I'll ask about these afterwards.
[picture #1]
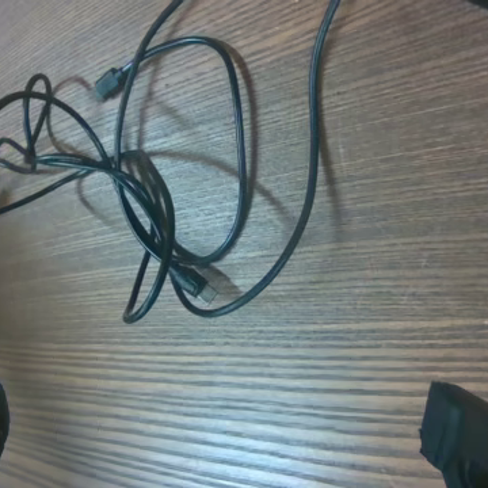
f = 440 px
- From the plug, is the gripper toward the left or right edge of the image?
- right
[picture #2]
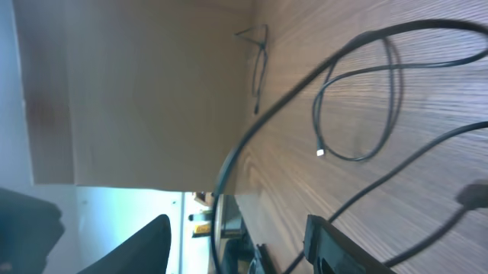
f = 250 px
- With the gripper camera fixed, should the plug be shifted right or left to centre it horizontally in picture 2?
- left
